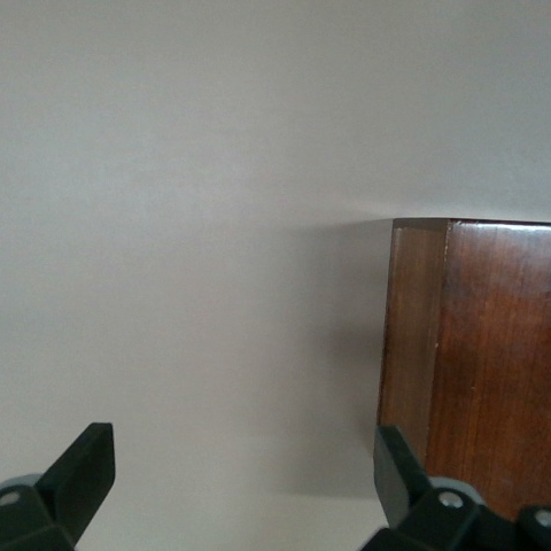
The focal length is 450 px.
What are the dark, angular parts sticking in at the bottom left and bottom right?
They look like the black fingers of the gripper.

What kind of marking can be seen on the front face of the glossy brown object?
It has fine streaks of darker and lighter grain.

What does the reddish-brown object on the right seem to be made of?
Polished or varnished wood.

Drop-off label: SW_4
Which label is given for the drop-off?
The drop-off label is SW_4.

tcp to the box at <521, 367> along the approach axis, how far
233 millimetres

What's the sideways correction so the jaws line up with the box at <521, 367>?
Right 236 millimetres

